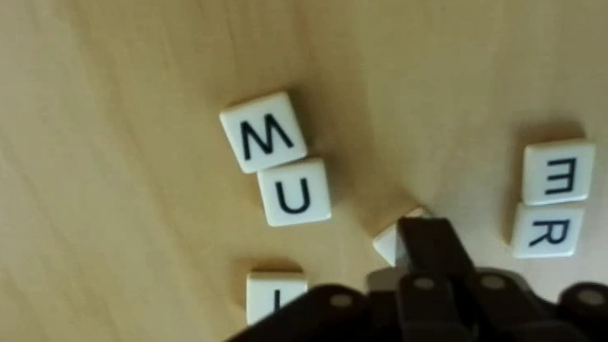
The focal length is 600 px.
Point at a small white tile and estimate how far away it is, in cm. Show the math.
Pixel: (259, 122)
Endpoints: (231, 144), (297, 122)
Apparent size = √((297 - 231)² + (144 - 122)²) = 70 px
True size ≈ 1.8 cm
Distance from the camera = focal length × true size / apparent size = 600 × 1.8 / 70 = 15.4 cm
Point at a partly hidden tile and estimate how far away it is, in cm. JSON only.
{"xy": [273, 287], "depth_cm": 18.4}
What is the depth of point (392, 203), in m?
0.175
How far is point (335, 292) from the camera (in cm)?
12.1
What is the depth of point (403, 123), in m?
0.162
